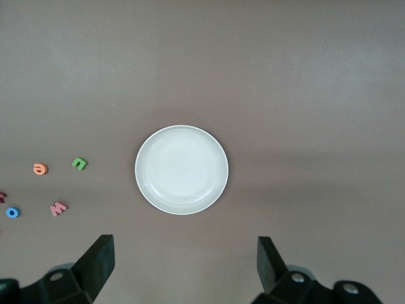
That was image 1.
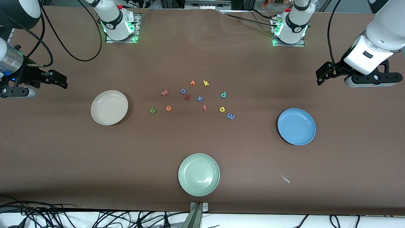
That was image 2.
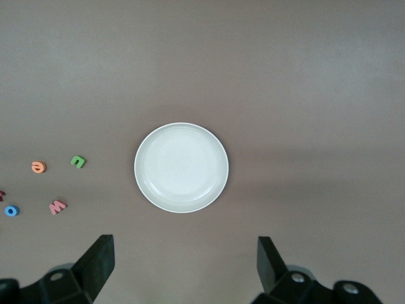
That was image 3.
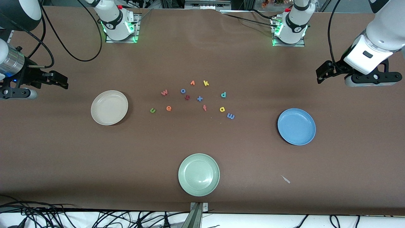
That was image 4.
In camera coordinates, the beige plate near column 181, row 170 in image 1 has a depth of 21.3 in.
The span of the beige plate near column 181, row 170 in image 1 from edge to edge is 7.8 in.
